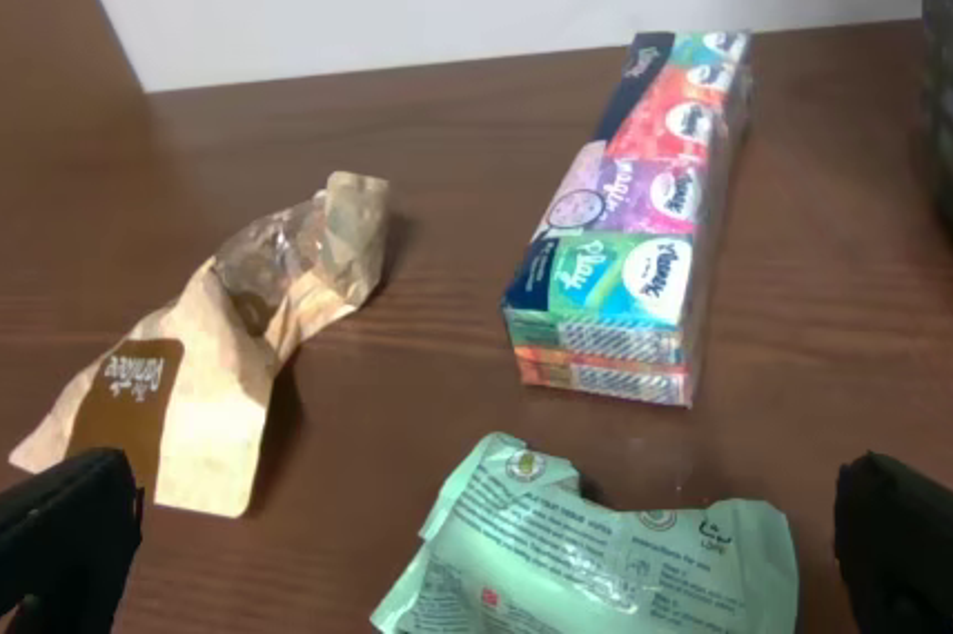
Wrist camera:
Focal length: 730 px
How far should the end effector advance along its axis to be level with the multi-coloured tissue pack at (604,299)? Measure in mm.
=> Estimated 172 millimetres.
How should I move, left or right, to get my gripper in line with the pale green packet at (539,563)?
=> The answer is right.
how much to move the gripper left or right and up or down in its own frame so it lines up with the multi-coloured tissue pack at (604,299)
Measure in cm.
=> It's 4.7 centimetres right and 7.4 centimetres down in the gripper's frame.
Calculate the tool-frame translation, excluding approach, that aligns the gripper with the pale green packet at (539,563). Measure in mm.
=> The alignment correction needed for the pale green packet at (539,563) in the tool frame is 16 millimetres right and 98 millimetres down.
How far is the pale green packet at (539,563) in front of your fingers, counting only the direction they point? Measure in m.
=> The pale green packet at (539,563): 0.069 metres.
